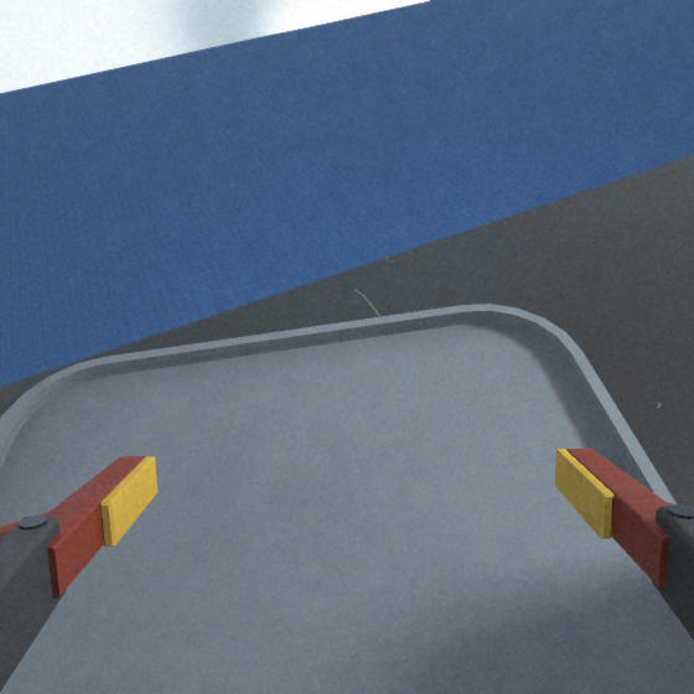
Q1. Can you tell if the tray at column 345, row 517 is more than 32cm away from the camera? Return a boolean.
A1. False

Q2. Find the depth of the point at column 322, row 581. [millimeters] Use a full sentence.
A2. From the lens, the point at column 322, row 581 is about 215mm away.

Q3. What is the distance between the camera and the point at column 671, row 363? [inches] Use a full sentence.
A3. The point at column 671, row 363 has a depth from the camera of 11.2in.

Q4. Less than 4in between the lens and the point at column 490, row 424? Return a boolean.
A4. False

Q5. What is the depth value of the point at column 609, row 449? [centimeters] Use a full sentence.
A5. The distance between the lens and the point at column 609, row 449 is 24.7cm.

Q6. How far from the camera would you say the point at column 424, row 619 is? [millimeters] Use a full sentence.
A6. From the viewpoint of this photo, the point at column 424, row 619 is 203mm away.

